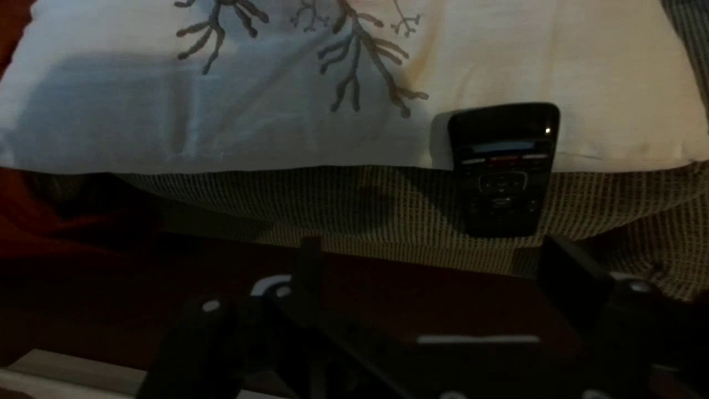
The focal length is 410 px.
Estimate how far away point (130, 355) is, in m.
0.534
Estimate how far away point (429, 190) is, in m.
0.316
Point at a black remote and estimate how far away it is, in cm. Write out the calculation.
Pixel: (501, 167)
Opposite edges: (457, 175), (551, 168)
Apparent span = √((551 - 457)² + (175 - 168)²) = 94 px
Physical span ≈ 5.0 cm
Distance = focal length · physical span / apparent span = 410 · 5.0 / 94 = 21.8 cm
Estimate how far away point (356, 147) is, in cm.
23.1
